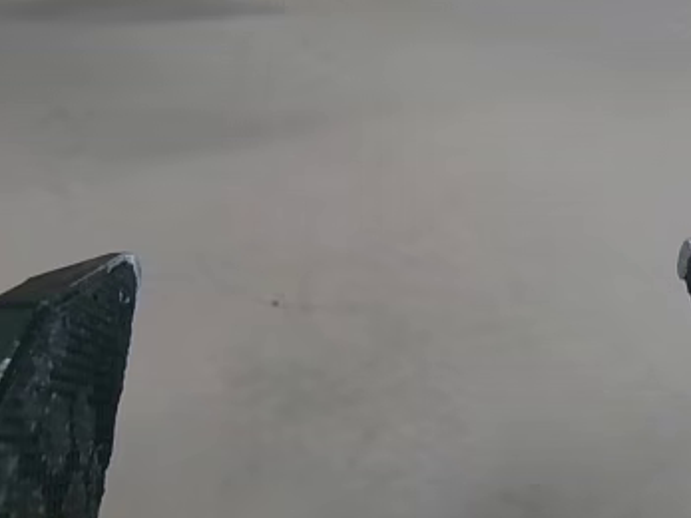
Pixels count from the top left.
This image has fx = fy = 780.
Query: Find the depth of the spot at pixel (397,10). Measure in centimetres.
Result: Measured from the camera, the spot at pixel (397,10) is 29.6 centimetres away.
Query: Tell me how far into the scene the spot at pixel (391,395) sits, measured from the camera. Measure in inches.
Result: The distance from the camera to the spot at pixel (391,395) is 6.5 inches.
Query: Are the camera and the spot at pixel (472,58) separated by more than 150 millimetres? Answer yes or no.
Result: Yes
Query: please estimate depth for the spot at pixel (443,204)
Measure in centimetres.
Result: The spot at pixel (443,204) lies at roughly 21.2 centimetres from the camera.
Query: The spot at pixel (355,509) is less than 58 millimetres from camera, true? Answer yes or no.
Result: No
